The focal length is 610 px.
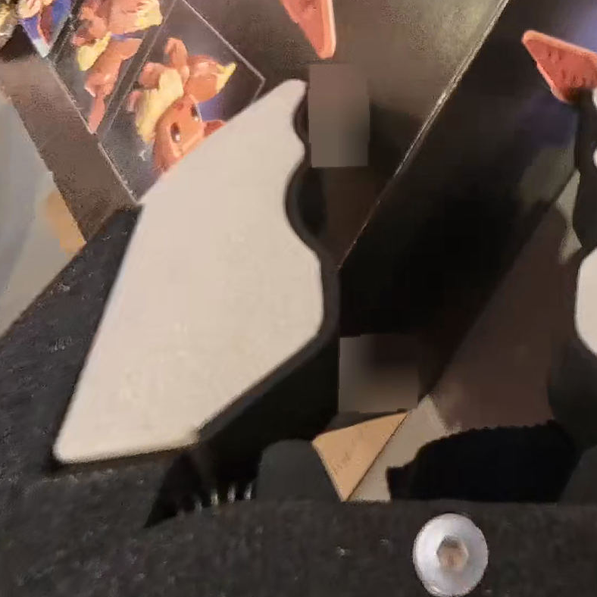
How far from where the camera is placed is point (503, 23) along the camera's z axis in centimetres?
10.2

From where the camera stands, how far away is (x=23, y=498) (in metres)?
0.071

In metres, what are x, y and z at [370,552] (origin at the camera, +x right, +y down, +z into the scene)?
(0.007, 0.019, 0.057)

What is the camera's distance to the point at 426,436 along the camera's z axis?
21.0 cm

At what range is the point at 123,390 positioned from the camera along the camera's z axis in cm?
7.7

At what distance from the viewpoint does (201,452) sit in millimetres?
72

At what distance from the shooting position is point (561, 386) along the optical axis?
7.8cm

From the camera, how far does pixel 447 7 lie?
0.108 meters

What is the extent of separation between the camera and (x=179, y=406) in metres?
0.075

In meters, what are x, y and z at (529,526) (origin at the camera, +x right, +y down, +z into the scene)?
(0.021, 0.019, 0.056)

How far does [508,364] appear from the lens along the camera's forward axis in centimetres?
18.6
